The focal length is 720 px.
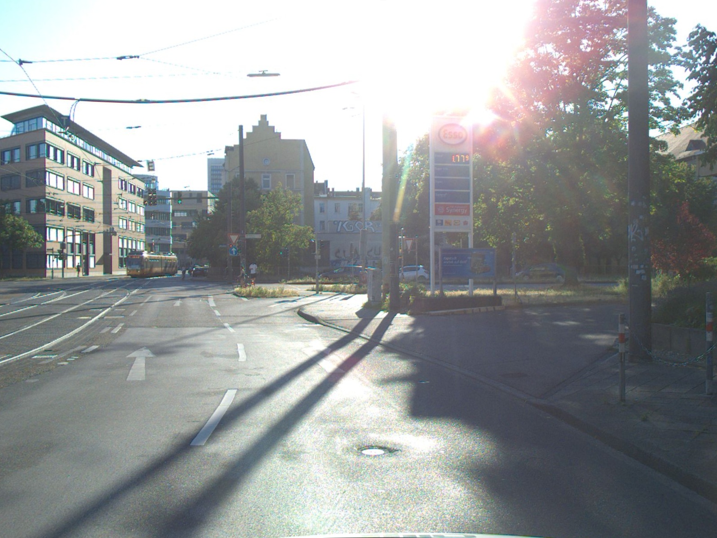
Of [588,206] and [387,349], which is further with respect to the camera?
[588,206]

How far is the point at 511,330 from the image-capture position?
1646cm

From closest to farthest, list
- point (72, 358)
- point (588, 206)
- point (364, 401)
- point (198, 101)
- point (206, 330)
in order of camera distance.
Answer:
point (364, 401)
point (72, 358)
point (206, 330)
point (198, 101)
point (588, 206)

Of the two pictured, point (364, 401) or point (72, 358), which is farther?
point (72, 358)

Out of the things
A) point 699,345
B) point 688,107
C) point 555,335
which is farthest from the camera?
point 555,335

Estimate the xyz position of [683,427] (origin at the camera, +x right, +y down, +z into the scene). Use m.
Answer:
(3.01, 1.40, 6.63)

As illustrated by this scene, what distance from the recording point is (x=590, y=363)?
1115 cm

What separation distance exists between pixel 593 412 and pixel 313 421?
2918mm

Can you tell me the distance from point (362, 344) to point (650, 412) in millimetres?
9015

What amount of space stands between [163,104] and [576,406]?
732 inches

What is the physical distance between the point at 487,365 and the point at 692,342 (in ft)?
10.5

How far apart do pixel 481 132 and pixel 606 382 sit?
80.7 ft

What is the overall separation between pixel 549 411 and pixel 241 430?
3.47 meters

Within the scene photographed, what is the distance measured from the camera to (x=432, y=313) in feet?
69.5

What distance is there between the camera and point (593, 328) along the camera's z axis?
51.7ft

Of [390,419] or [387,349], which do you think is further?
[387,349]

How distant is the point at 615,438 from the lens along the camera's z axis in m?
6.52

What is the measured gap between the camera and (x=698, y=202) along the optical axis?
71.6 meters

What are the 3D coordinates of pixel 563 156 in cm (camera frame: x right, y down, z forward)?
(924, -482, 3232)

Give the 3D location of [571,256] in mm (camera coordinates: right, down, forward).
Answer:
(11449, -629, 38515)

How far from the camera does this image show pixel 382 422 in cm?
744

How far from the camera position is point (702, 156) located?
1207 cm

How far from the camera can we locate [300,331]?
19.5 m
